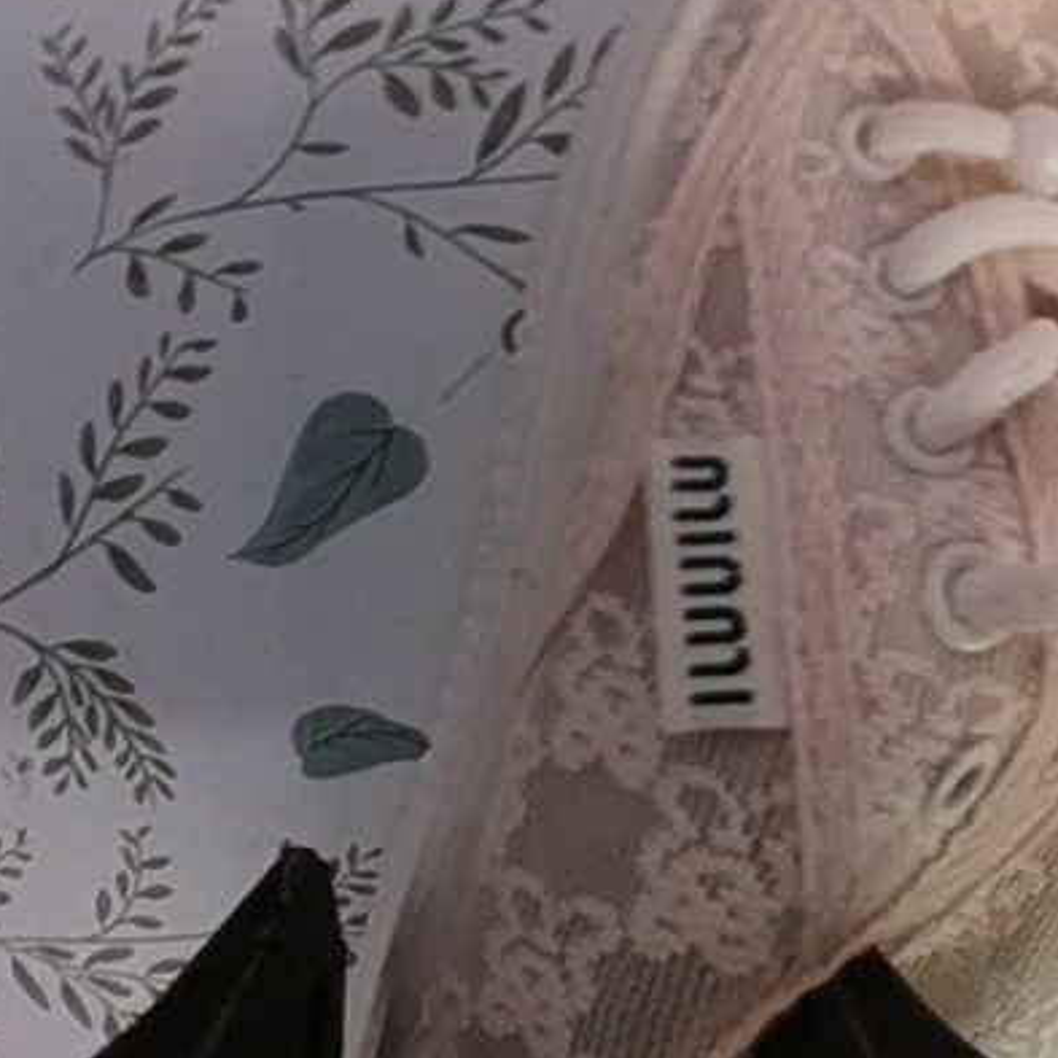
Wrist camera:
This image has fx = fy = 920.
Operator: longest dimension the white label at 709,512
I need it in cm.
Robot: 2.4 cm
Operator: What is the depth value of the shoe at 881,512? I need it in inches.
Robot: 2.9 in
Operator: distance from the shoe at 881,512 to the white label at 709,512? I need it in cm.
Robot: 1.5 cm
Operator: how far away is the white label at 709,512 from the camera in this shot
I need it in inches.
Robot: 2.9 in
